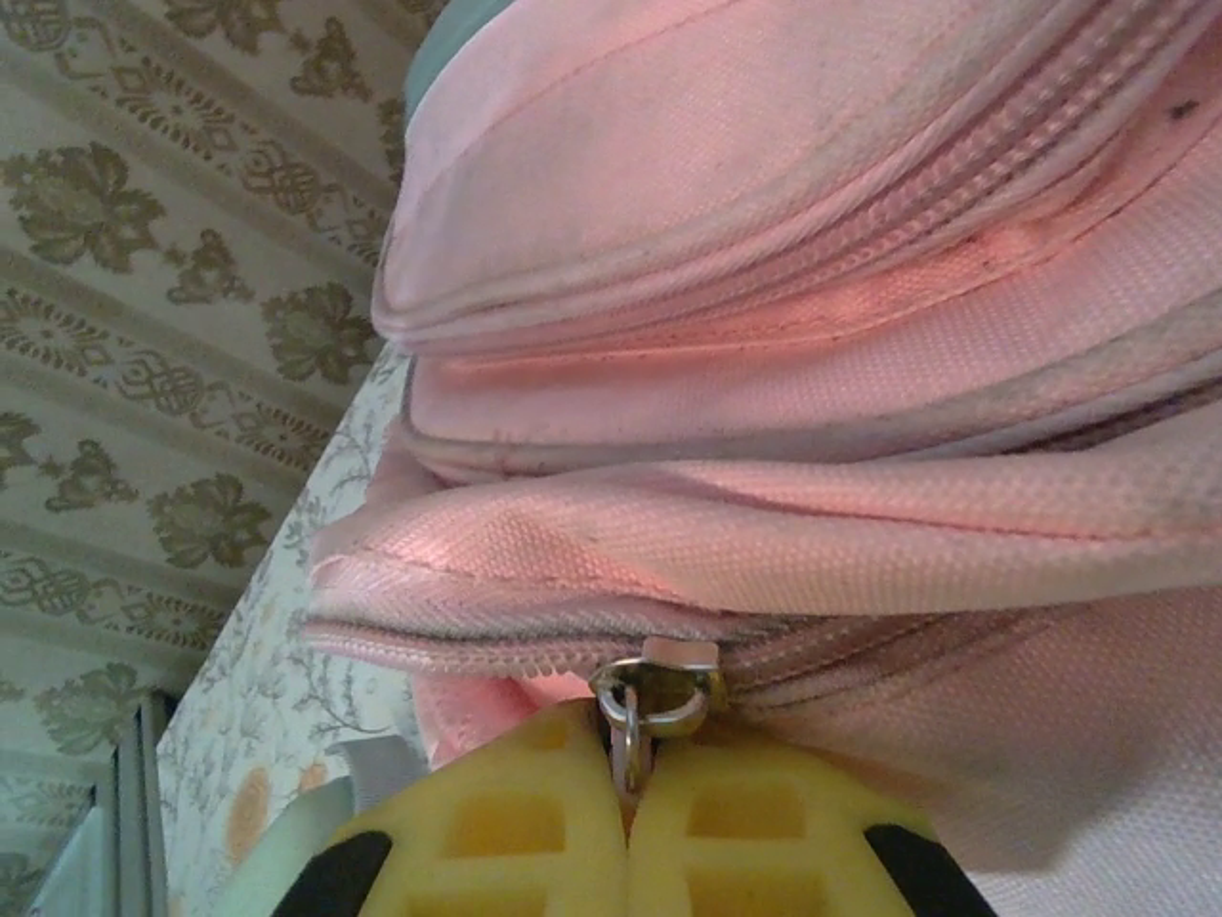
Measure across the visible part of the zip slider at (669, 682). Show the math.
Actual size ≈ 1.3 cm
Edge pixels: (611, 740), (710, 642)
Size in the image = √((710 - 611)² + (740 - 642)²) = 139 px
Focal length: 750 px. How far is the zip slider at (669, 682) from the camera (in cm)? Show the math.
Depth = focal length · actual size / size in the image = 750 · 1.3 / 139 = 7.0 cm
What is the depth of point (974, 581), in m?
0.065
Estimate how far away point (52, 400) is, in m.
0.410
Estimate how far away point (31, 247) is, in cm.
38.4
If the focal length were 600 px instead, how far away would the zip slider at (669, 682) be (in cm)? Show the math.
Depth = focal length · actual size / size in the image = 600 · 1.3 / 139 = 5.6 cm
